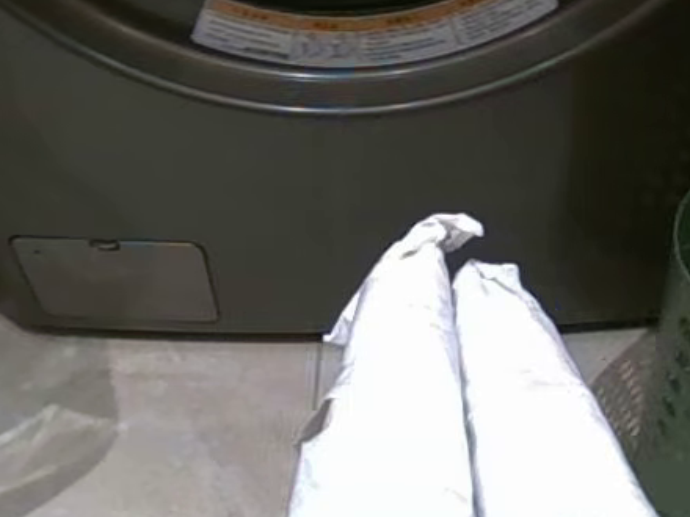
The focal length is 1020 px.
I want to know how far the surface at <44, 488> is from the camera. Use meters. 0.847 m
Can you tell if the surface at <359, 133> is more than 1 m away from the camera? no
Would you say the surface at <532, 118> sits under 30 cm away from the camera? no
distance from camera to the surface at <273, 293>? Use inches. 34.3 in
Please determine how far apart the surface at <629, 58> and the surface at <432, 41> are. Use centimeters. 13.1 cm
